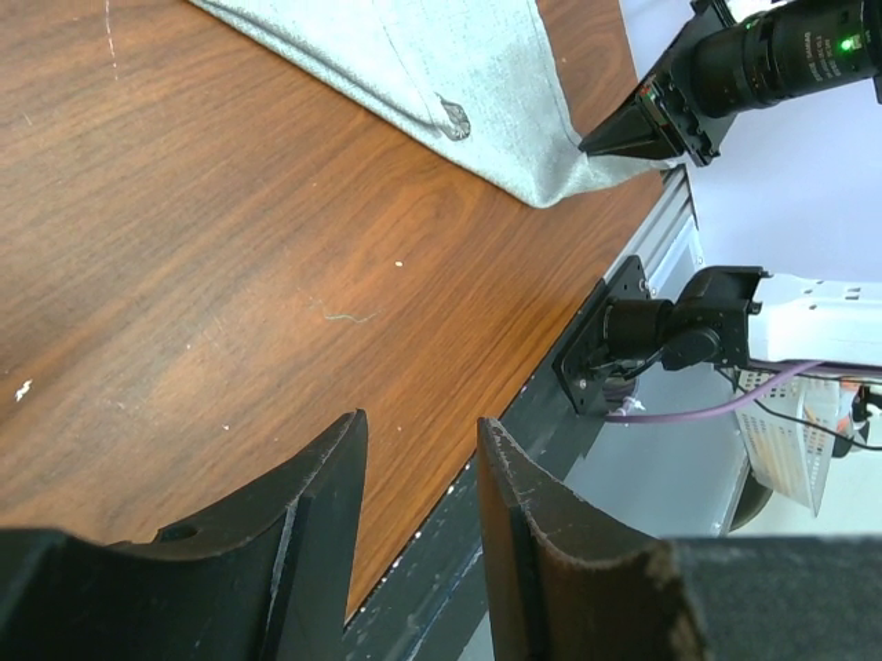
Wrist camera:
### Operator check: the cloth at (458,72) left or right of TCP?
Should be right.

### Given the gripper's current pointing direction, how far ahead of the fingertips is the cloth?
Estimated 12.9 in.

